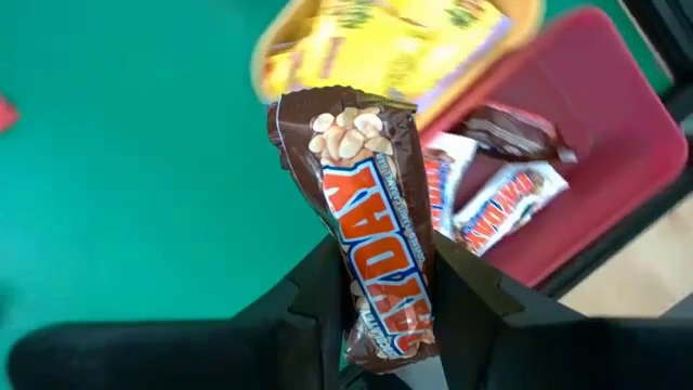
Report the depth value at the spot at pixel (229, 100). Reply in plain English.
Depth: 25.9 cm.
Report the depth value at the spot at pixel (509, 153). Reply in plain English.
Depth: 25.8 cm.
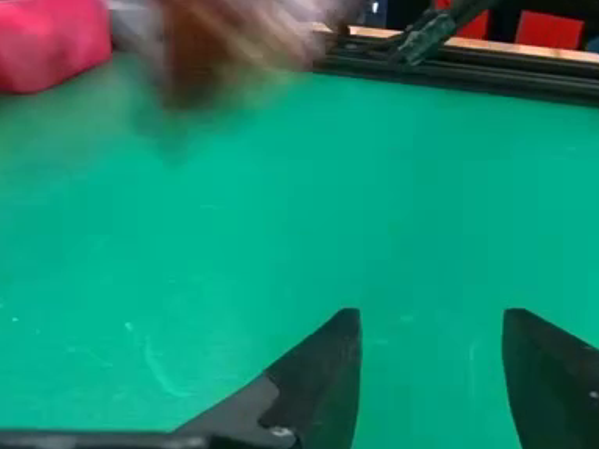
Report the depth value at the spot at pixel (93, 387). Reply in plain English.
Depth: 19.1 cm.
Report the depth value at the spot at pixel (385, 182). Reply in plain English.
Depth: 30.7 cm.
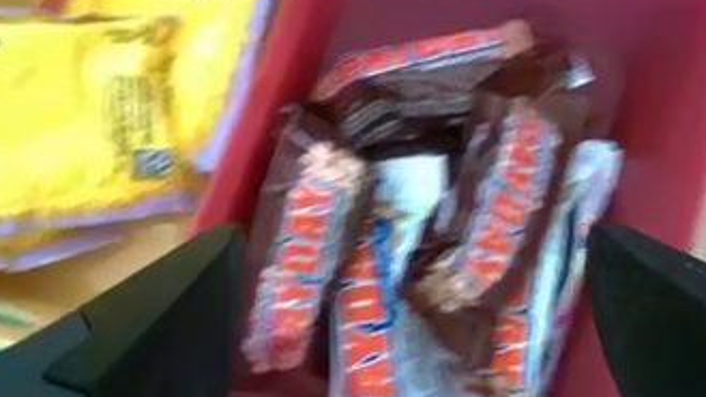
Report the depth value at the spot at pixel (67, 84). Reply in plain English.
Depth: 20.4 cm.
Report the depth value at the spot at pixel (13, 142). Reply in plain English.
Depth: 19.9 cm.
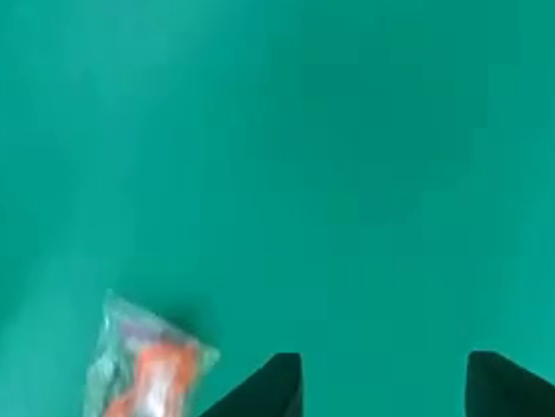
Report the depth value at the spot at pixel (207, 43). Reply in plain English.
Depth: 18.1 cm.
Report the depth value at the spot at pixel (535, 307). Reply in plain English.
Depth: 20.3 cm.
